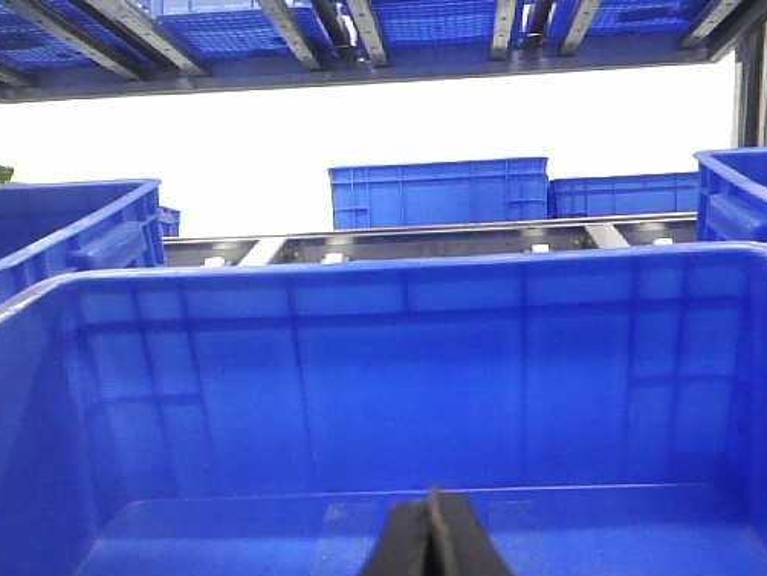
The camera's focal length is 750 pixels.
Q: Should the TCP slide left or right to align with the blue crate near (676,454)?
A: Right, that's it.
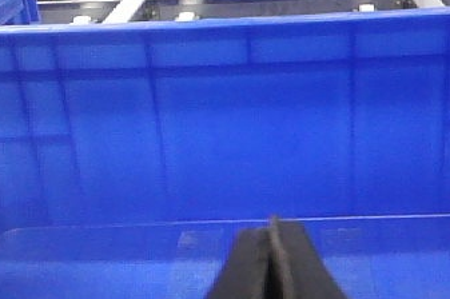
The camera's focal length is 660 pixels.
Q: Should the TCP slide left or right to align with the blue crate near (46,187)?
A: Left, that's it.
